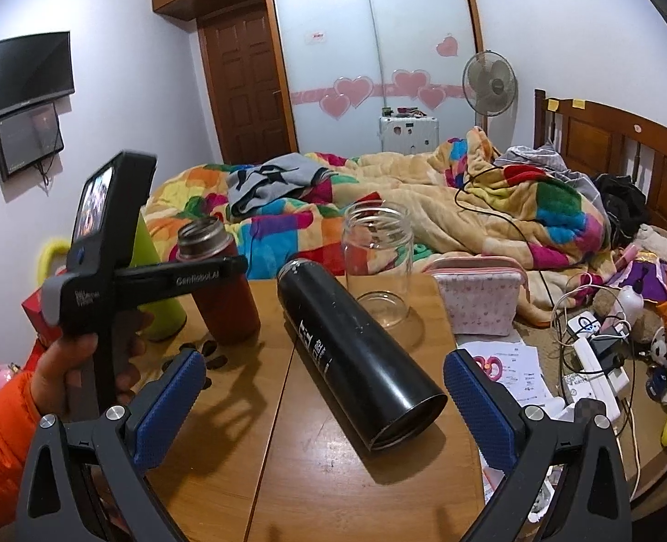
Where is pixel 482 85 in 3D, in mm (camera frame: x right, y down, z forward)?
(904, -1106, 1255)

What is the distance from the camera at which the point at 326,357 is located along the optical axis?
20.6 centimetres

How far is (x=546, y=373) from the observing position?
38.8 cm

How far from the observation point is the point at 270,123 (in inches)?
100.73

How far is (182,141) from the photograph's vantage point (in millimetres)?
2122

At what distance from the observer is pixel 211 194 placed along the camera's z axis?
3.414ft

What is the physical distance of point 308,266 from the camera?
29.1 centimetres

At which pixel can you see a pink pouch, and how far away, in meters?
(480,294), 0.442 meters

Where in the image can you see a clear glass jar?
(379,262)

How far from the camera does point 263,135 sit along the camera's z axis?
2632 millimetres

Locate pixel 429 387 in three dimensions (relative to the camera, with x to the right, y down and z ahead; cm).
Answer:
(6.1, 7.3, 16.3)

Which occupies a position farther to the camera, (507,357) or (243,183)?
(243,183)

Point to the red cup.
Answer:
(223, 285)

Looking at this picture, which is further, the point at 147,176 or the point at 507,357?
the point at 507,357

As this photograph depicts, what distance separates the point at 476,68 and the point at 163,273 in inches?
73.64

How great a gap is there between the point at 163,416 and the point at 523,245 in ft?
2.295

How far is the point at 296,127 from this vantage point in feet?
6.694

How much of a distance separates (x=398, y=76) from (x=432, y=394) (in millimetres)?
2254

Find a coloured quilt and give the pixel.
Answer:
(374,192)

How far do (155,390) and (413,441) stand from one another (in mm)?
187

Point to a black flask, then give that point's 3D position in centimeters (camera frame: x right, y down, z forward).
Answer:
[356,353], at (1.6, 5.7, 19.1)

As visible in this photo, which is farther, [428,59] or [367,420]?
[428,59]
